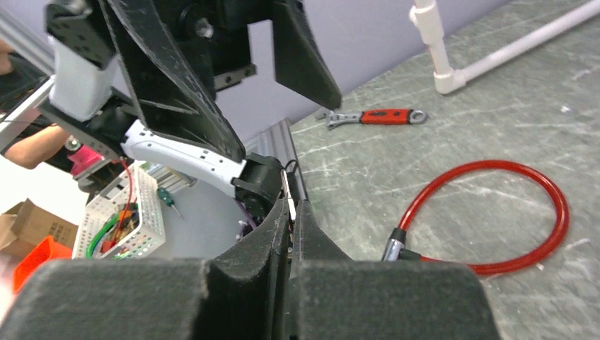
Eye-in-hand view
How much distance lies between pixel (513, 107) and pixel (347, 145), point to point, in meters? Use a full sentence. Measured point to point, pixel (513, 107) and pixel (347, 145) are 0.295 m apart.
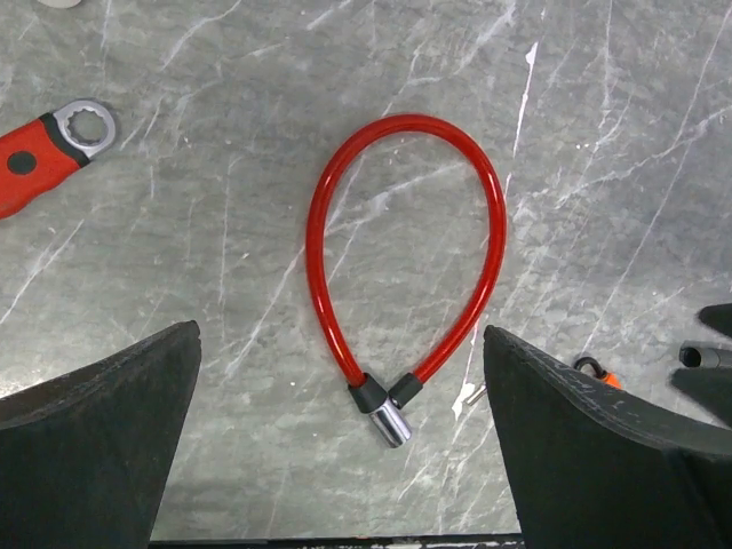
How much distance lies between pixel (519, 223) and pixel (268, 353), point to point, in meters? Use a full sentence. Measured point to point, pixel (519, 223) and pixel (268, 353) are 0.240 m apart.
